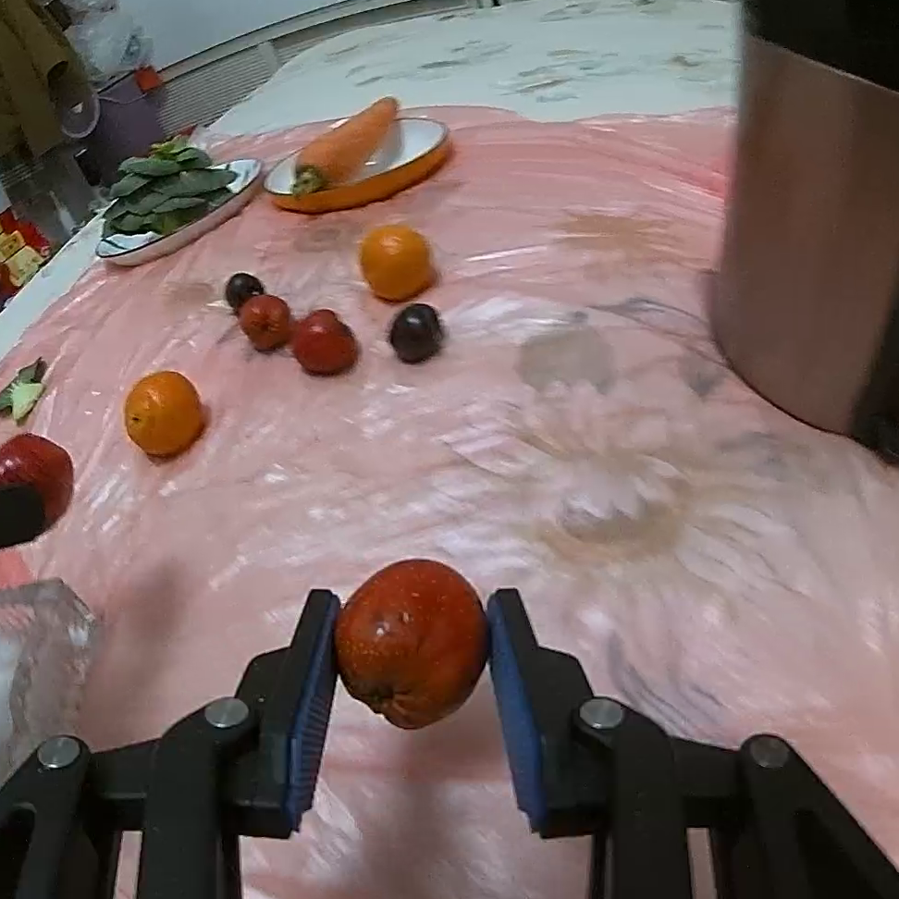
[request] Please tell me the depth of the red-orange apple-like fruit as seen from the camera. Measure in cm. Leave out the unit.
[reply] 10.0
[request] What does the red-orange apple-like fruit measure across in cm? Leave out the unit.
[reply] 3.1
